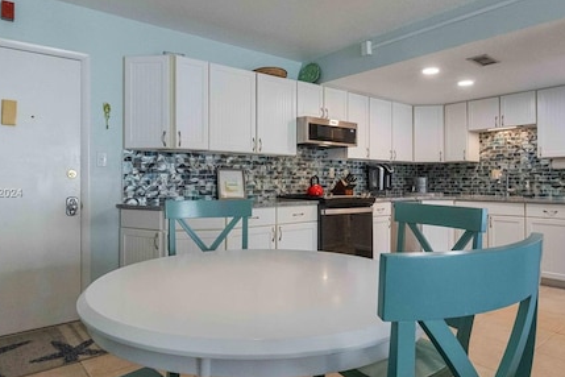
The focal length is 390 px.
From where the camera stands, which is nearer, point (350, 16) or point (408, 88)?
point (350, 16)

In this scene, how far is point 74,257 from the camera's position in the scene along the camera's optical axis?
2900 millimetres

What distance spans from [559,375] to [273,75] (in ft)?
10.3

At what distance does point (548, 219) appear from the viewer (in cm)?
405

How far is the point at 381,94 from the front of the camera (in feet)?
15.1

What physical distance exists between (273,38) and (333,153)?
5.03 feet

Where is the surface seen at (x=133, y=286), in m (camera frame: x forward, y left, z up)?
(1.11, 0.43, -0.29)

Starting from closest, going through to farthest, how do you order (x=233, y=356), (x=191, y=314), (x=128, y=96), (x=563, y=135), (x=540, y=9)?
(x=233, y=356)
(x=191, y=314)
(x=540, y=9)
(x=128, y=96)
(x=563, y=135)

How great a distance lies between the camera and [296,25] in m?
3.30

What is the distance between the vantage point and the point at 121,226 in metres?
3.07

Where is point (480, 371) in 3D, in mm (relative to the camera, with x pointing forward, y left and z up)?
(2231, -1138, -1053)

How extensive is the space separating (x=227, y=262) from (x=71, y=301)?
2.08 metres

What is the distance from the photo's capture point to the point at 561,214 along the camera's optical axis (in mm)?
3960

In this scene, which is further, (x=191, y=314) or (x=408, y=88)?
(x=408, y=88)

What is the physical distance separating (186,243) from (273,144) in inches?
53.7

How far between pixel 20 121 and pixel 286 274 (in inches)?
97.0

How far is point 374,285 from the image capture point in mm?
1138

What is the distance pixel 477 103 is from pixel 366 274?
14.3 ft

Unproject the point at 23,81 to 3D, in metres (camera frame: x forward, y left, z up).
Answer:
(2.70, 1.84, 0.76)

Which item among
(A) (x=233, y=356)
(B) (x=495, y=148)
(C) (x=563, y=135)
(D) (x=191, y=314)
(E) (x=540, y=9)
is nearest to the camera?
(A) (x=233, y=356)

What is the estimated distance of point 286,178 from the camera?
13.8 feet

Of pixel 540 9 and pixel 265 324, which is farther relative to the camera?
pixel 540 9

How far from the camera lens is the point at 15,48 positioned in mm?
2671
